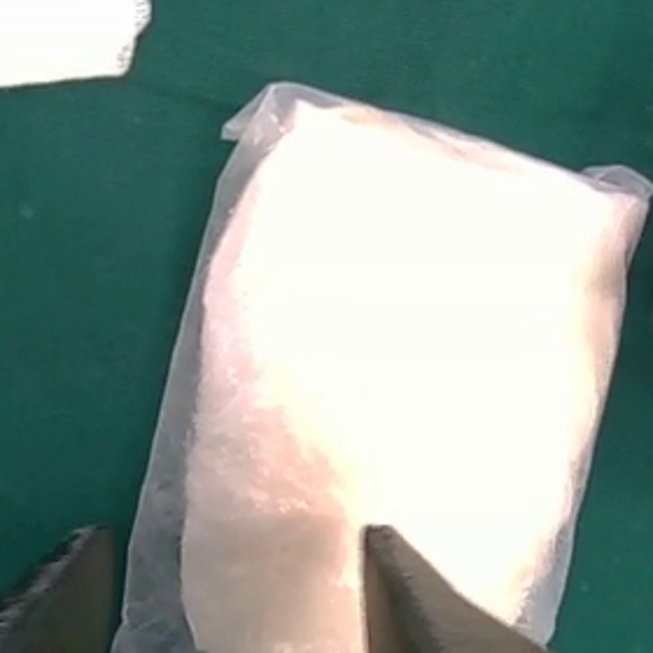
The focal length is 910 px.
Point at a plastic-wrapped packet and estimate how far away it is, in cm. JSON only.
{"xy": [402, 406], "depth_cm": 17.1}
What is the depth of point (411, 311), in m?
0.171
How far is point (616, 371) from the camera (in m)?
0.201
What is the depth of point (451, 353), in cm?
17.4
